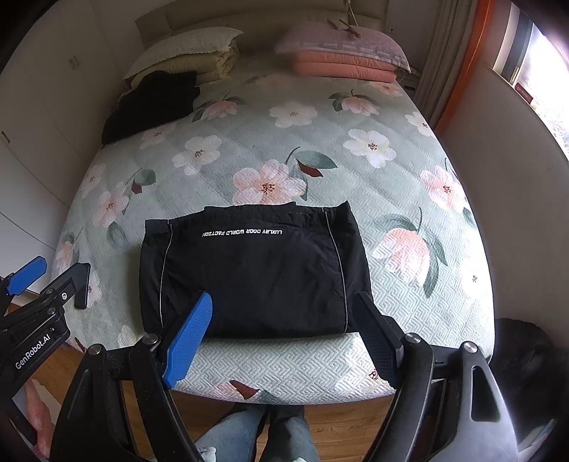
(1) Which object has the greater depth, the surface at (174, 203) or the surface at (402, 279)?
Solution: surface at (174, 203)
(2) What's the range from the camera to the surface at (97, 232) in cm? Digits only.
Solution: 60.5
(3) I need the actual distance from the surface at (97, 232) to the surface at (354, 186), not the on-screen one. (in cm) Digits only.
Solution: 94.1
(4) camera to the surface at (104, 299) distance pls
(in cm) Digits only.
Solution: 49.9
(5) Estimate depth: the surface at (153, 227). (in cm) Digits only.
Solution: 50.0
(6) What's the range from the camera to the surface at (332, 173) in cm? Digits only.
Solution: 66.0
(7) How far off is the surface at (354, 186) from whoever took this picture in cm? Digits only.
Solution: 63.5
(8) Estimate how far the surface at (332, 173) lies from the surface at (153, 227) in the physical scene. (in cm) Digits only.
Solution: 55.3
